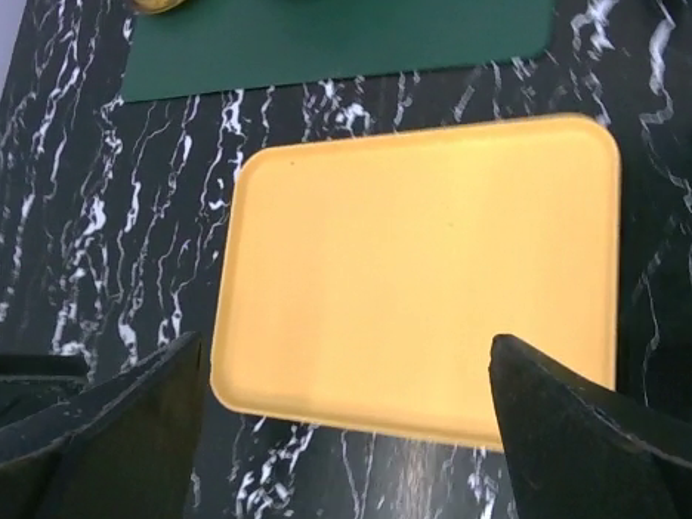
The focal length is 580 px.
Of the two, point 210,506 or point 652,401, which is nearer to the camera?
point 652,401

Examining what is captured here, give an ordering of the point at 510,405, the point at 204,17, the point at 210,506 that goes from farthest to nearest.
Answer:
the point at 204,17 → the point at 210,506 → the point at 510,405

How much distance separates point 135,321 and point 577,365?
394mm

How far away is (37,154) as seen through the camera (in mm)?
683

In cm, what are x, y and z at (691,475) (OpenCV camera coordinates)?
(3.7, 2.3, 6.1)

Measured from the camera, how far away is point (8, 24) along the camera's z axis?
0.78 meters

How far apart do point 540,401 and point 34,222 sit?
0.68 meters

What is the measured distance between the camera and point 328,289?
0.45 m

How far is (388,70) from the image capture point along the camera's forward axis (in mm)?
476

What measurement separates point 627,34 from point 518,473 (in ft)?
1.21

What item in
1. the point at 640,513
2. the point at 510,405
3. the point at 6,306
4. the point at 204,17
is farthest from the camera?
the point at 6,306

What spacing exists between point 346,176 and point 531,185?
0.15 meters

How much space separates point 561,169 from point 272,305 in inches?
9.59

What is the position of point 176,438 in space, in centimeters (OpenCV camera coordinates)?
(-3.6, 3.8, 12.2)

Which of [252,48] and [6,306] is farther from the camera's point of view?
[6,306]

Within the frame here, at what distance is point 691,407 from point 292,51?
42.3 centimetres

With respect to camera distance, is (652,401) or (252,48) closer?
(652,401)

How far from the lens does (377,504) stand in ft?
1.31

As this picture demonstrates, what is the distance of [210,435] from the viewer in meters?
0.48

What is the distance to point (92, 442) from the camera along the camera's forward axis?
84 millimetres

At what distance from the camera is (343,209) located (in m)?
0.46

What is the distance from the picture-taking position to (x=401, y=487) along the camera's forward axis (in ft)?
1.30

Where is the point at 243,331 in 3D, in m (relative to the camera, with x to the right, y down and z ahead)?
(-0.085, 0.061, 0.483)
